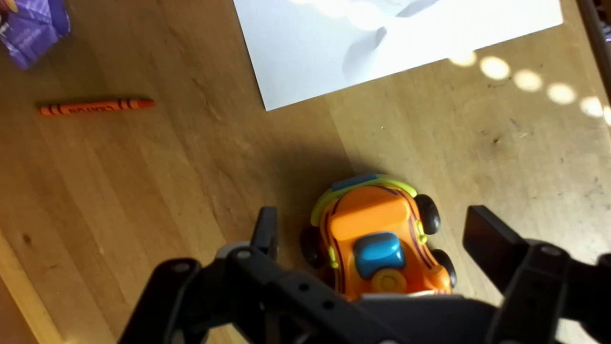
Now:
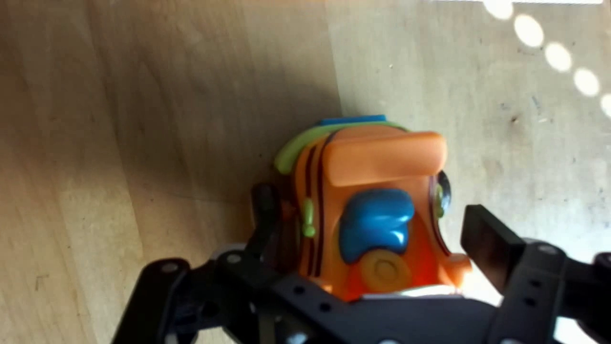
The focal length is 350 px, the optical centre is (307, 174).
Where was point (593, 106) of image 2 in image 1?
[572, 112]
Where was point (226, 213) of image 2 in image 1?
[289, 251]
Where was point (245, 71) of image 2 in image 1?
[281, 158]
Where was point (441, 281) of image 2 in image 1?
[426, 287]
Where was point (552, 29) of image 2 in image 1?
[517, 60]
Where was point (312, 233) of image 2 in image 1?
[336, 265]
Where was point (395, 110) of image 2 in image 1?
[392, 158]
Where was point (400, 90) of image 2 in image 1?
[393, 143]
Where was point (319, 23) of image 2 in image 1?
[323, 112]
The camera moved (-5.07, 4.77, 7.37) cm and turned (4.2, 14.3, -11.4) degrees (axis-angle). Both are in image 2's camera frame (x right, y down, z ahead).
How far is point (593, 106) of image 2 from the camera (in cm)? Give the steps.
Same point in image 1: (572, 112)
Lens distortion: small
Corrected for the turn = (572, 112) rotated by (-4.2, -14.3, 11.4) degrees = (457, 183)
Disparity in x = 457 − 593 = -136 px
Pixels from centre = 457 − 307 = 150 px
Depth = (focal length × move right − pixels from centre × move ahead) ÷ disparity = (350 × (-5.07) − 150 × 7.37) ÷ (-136) = (-1774.5 − 1105.5) ÷ (-136) = -2880 ÷ (-136) = 21.2 cm
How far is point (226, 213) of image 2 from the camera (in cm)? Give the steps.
Same point in image 1: (289, 251)
Lens distortion: small
Corrected for the turn = (289, 251) rotated by (-4.2, -14.3, 11.4) degrees = (179, 269)
Disparity in y = 269 − 213 = 56 px
Pixels from centre = 269 − 174 = 95 px
Depth = (focal length × move down − pixels from centre × move ahead) ÷ disparity = (350 × 4.77 − 95 × 7.37) ÷ 56 = (1669.5 − 700.15) ÷ 56 = 969.35 ÷ 56 = 17.3 cm
